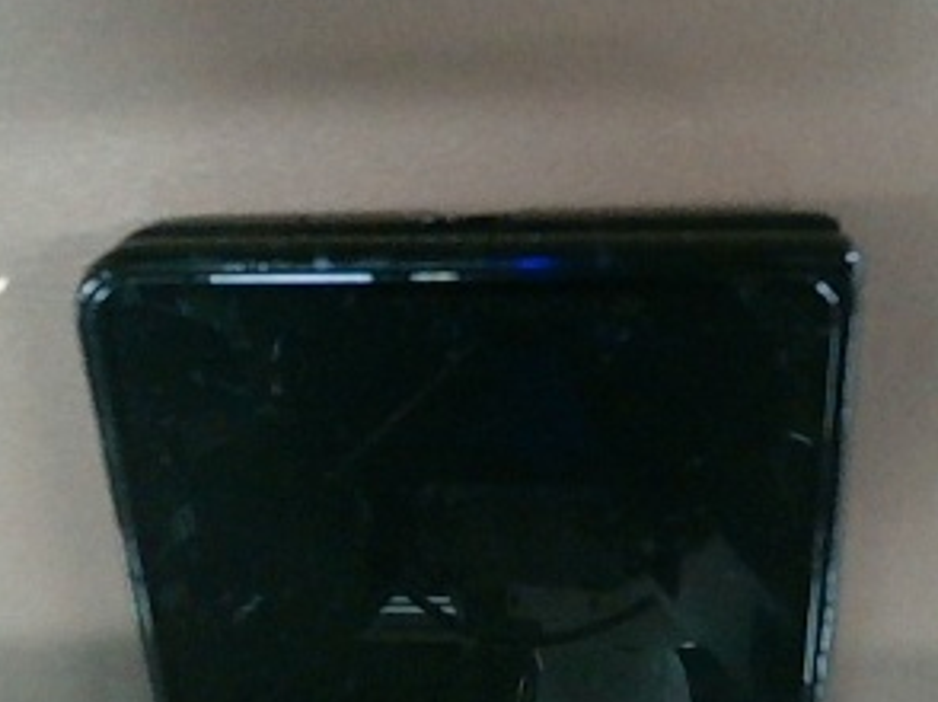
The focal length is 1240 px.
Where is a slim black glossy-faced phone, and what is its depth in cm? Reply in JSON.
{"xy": [480, 483], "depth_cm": 11.4}
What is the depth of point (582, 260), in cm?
10.7
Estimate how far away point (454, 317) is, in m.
0.108
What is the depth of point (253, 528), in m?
0.116
